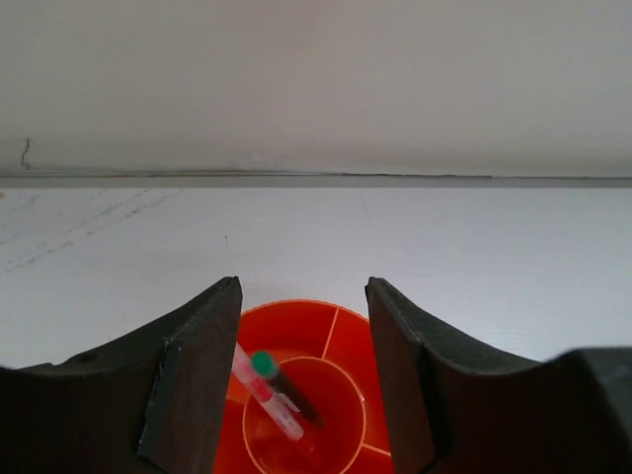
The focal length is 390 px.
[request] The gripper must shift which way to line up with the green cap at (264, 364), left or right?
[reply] left
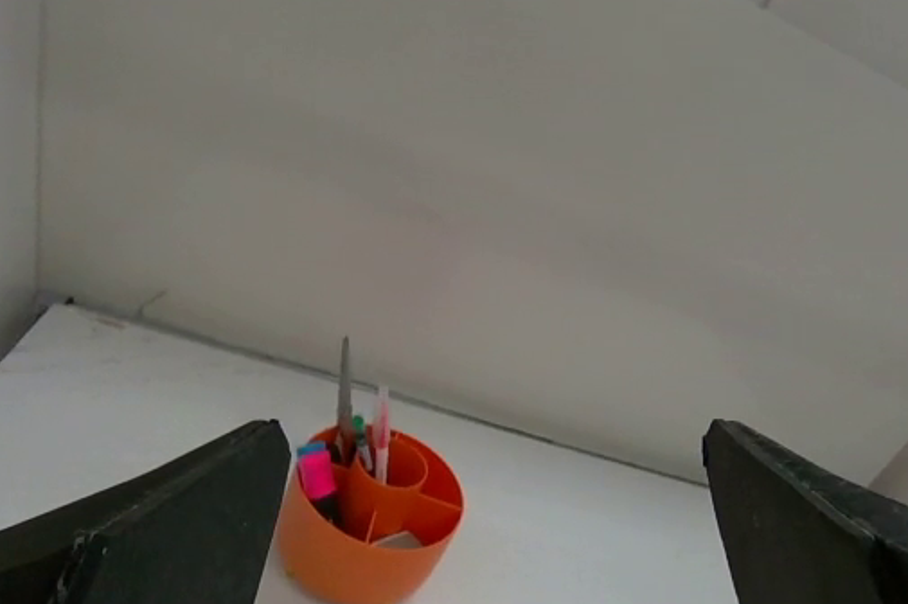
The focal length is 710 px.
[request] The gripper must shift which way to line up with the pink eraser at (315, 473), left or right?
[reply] left
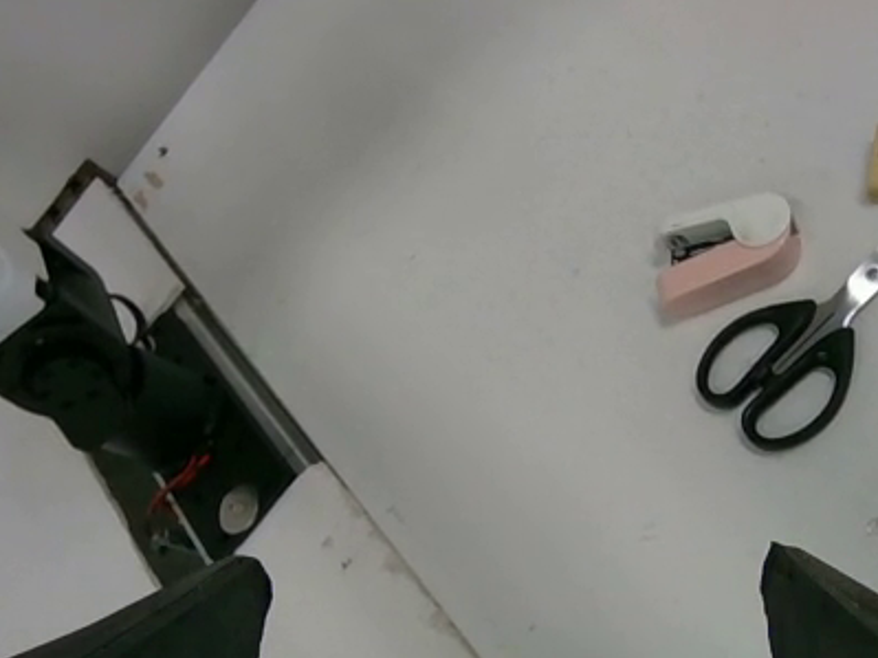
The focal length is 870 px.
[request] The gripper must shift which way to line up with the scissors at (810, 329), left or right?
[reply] right
